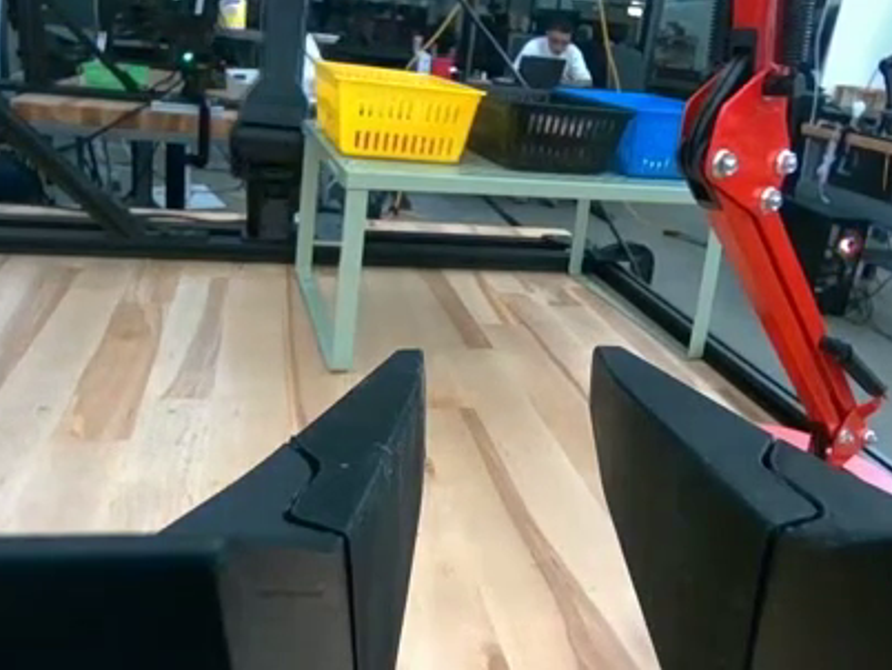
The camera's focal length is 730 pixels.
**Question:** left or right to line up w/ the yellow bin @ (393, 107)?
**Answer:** left

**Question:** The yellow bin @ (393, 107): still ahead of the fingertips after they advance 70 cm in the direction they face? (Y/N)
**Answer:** N

